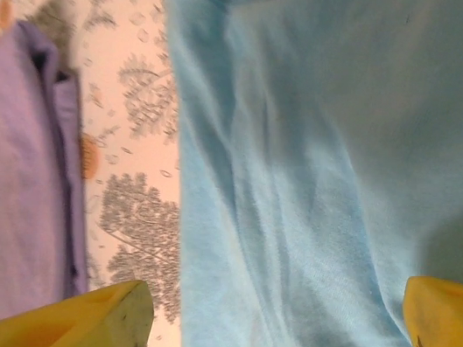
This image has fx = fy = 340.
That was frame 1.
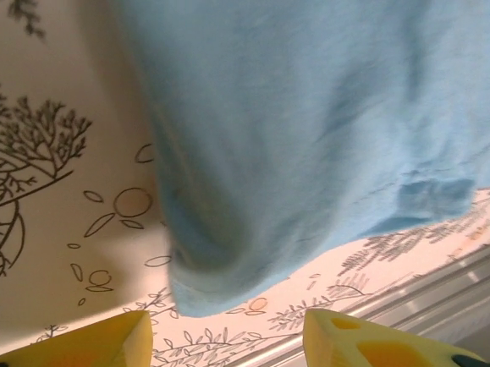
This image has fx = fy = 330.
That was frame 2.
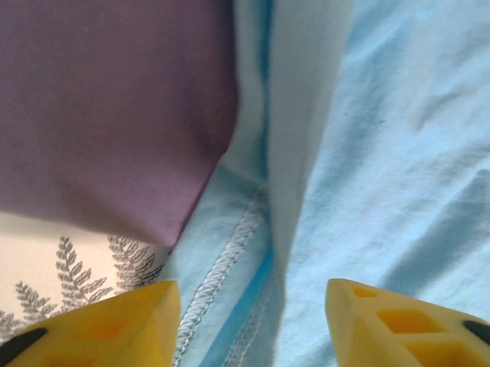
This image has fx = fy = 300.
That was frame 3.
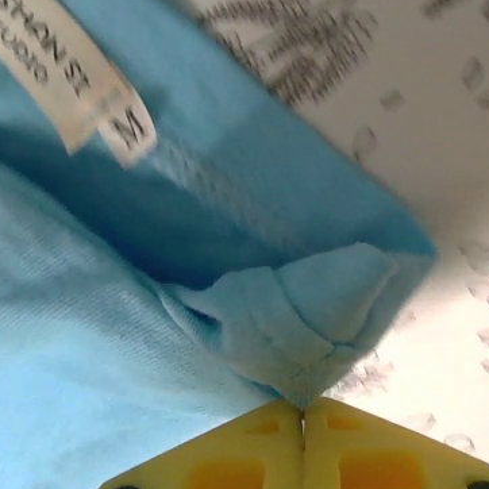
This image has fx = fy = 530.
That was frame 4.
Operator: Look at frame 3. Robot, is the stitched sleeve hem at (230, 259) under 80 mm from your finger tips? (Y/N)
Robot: Y
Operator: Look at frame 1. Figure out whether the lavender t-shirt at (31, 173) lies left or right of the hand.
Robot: Left
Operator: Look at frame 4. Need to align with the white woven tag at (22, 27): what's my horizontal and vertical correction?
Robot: Left: 48 mm, then up: 64 mm
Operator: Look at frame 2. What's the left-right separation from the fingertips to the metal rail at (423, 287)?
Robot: Right: 113 mm
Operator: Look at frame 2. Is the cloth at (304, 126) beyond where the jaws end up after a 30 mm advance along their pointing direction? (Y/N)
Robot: N
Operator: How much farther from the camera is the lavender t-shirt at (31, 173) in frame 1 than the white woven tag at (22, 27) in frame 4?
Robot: 136 mm
